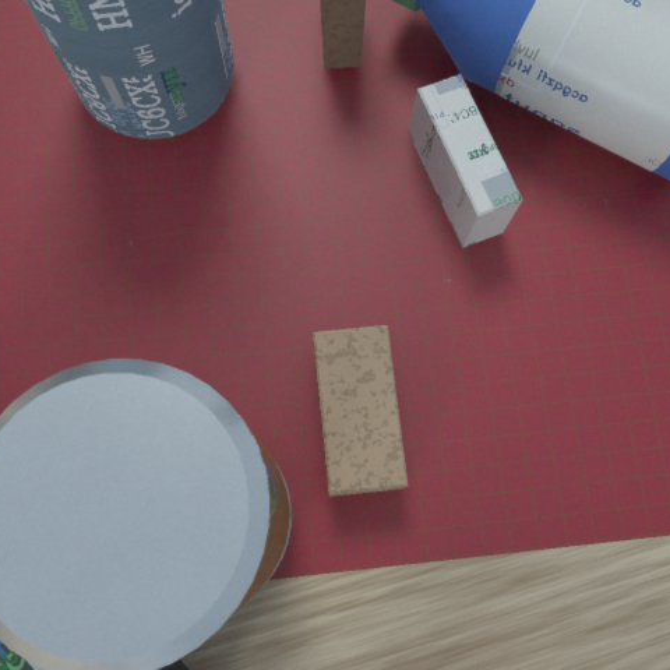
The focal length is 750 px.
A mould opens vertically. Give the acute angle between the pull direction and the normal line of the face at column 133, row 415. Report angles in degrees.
0
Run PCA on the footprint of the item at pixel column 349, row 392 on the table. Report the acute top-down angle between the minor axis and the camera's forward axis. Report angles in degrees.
84
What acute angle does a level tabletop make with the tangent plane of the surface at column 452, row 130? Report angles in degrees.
0
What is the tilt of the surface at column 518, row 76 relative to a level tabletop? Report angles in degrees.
78
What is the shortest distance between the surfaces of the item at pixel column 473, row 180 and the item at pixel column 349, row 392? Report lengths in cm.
4.9
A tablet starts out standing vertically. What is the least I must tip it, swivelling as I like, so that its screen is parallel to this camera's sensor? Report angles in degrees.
76
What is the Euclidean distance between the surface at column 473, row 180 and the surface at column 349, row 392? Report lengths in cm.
8.9
